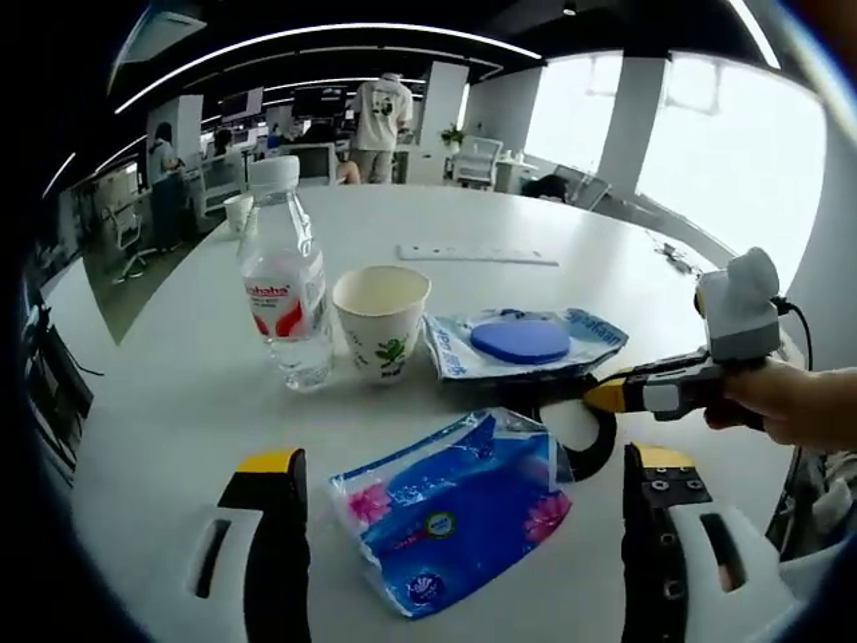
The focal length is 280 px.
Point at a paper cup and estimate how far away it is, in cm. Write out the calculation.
Location: (379, 300)
Opposite edges: (360, 370), (388, 265)
Size in pixels = √((388 − 360)² + (370 − 265)²) = 109 px
Real size ≈ 8.8 cm
Distance = focal length × real size / size in pixels = 280 × 8.8 / 109 = 22.6 cm
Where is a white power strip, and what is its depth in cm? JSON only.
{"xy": [409, 251], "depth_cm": 43.5}
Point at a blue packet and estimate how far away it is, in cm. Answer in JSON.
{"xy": [442, 515], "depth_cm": 13.4}
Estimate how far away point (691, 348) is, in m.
0.359
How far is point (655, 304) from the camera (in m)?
0.455
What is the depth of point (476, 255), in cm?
46.0
